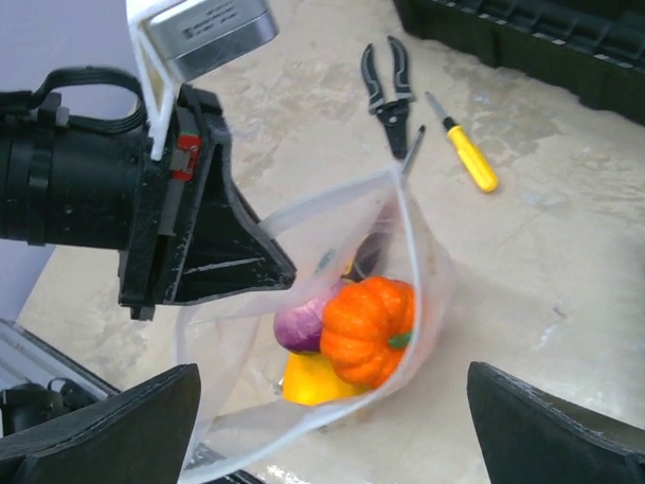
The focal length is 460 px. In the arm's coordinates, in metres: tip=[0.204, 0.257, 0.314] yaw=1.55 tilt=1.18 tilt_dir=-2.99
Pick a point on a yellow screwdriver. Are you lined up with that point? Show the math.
Yellow screwdriver: pixel (466, 154)
Going straight down, the gripper lands at: (462, 426)
Gap right in the picture: about 0.039 m
Gap up in the picture: about 0.261 m
Picture right, in the arm's axes = (cos(yaw), sin(yaw)) = (cos(1.55), sin(1.55)) = (0.021, 1.000)
Picture up, in the arm's axes = (-sin(yaw), cos(yaw)) = (-1.000, 0.021)
Move = gap right * picture right + gap up * picture up = 0.039 * (0.021, 1.000) + 0.261 * (-1.000, 0.021) = (-0.260, 0.044) m
Goal = tip + move = (0.204, 0.257) + (-0.260, 0.044) = (-0.056, 0.301) m
Length of the move = sqrt((-0.260)^2 + 0.044^2) = 0.264 m
Lined up (within 0.02 m)? 0.264 >= 0.02, so no
